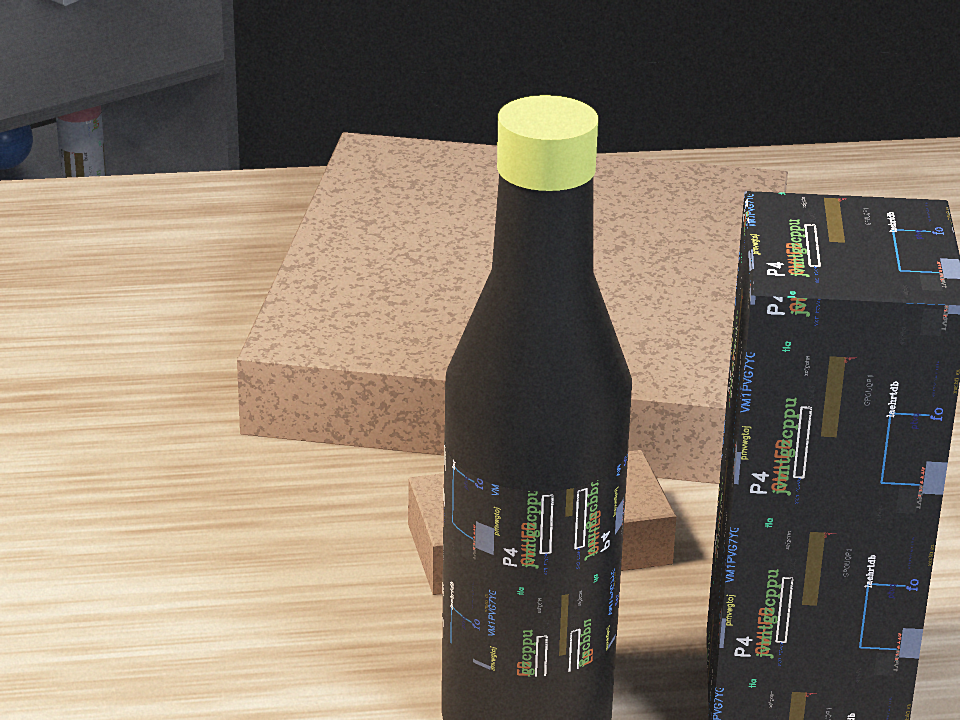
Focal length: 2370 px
### depth from camera for the bottle at (536, 445)
(Unit: cm)
~74 centimetres

### depth from camera for point (107, 614)
(Unit: cm)
~88 centimetres

### depth from camera for point (88, 203)
(Unit: cm)
~115 centimetres

### depth from camera for point (338, 117)
(Unit: cm)
~272 centimetres

### depth from camera for point (545, 426)
(Unit: cm)
~74 centimetres

### depth from camera for point (525, 502)
(Unit: cm)
~75 centimetres

